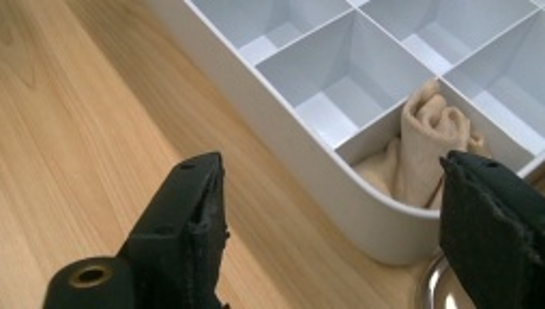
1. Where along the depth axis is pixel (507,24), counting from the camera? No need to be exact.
27 cm.
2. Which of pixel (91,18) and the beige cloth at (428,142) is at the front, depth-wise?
The beige cloth at (428,142).
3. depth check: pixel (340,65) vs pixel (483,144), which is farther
Pixel (340,65).
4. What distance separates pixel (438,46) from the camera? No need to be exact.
31 cm.
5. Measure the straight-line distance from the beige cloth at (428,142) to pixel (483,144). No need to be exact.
4 cm.
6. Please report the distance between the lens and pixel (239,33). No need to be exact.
30 cm.
